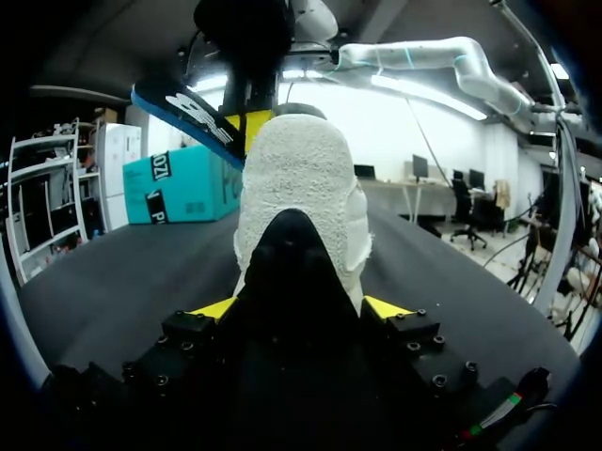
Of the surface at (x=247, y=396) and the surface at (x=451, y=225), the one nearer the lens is the surface at (x=247, y=396).
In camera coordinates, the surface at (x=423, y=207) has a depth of 3.30 m.
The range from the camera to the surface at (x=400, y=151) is 2.98 m.
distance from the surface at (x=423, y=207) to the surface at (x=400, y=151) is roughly 1.17 m
